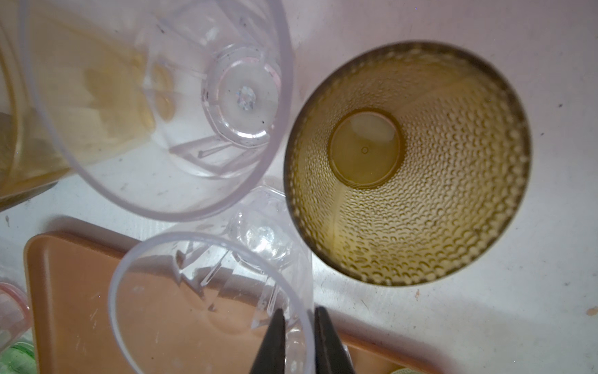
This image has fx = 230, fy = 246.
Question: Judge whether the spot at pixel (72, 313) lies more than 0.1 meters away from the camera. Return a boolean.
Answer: True

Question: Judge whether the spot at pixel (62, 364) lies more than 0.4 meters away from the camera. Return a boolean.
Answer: False

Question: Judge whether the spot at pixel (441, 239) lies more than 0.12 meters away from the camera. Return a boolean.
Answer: False

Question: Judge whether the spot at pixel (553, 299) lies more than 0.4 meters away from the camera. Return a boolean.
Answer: False

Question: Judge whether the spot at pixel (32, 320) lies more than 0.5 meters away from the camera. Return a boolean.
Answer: False

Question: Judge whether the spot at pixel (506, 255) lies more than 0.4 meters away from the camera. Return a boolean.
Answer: False

